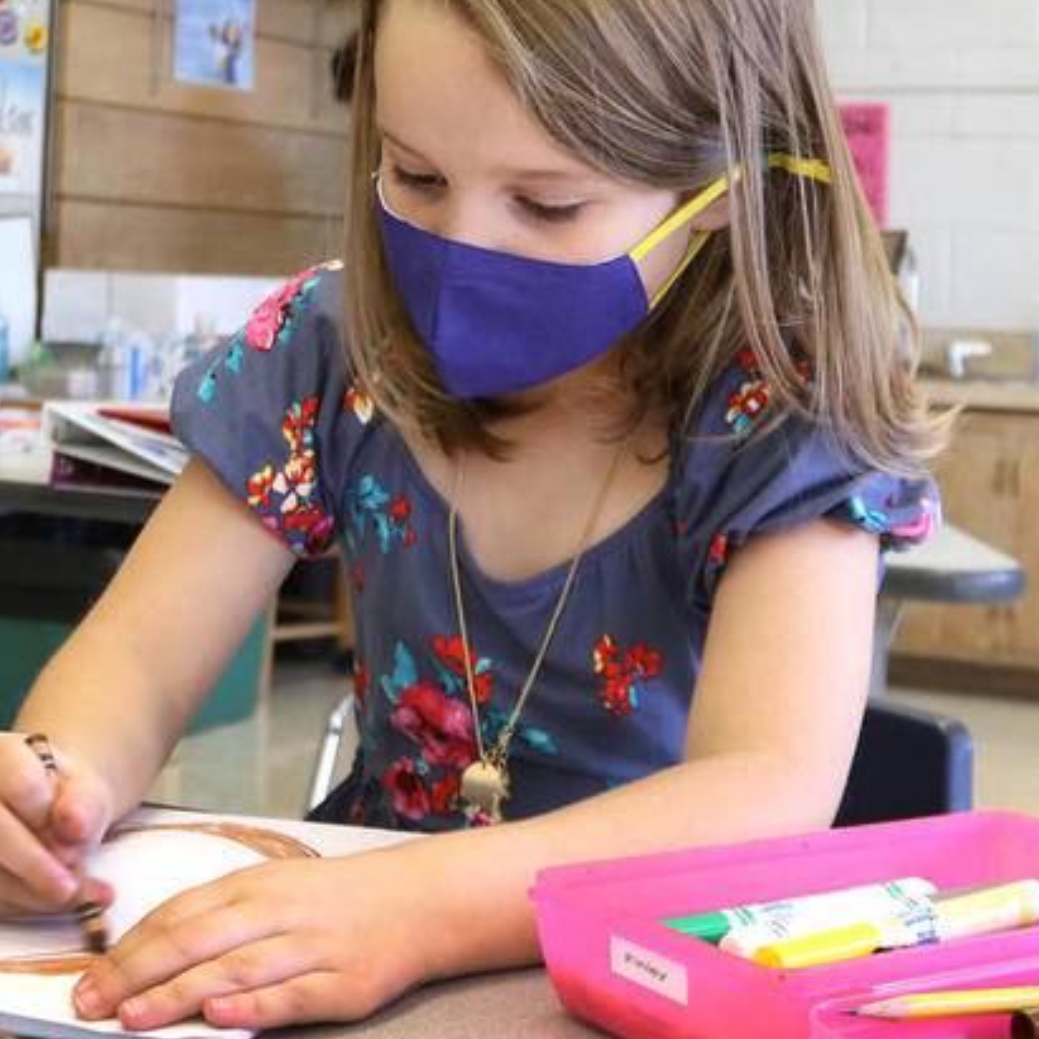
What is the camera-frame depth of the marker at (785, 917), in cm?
79.8
